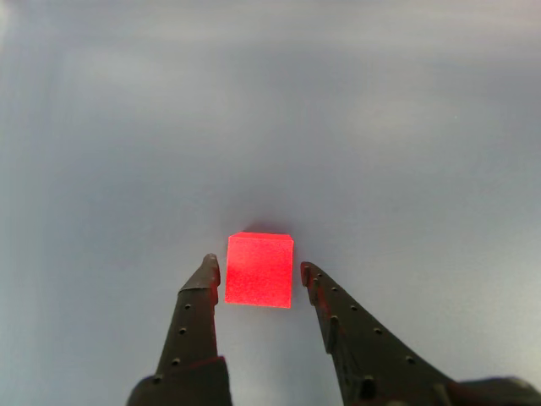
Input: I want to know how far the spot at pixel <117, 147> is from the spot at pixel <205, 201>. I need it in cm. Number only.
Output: 8.3
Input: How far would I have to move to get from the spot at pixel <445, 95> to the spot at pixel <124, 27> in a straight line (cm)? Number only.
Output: 26.0
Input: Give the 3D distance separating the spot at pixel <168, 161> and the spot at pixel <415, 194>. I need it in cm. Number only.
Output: 19.3
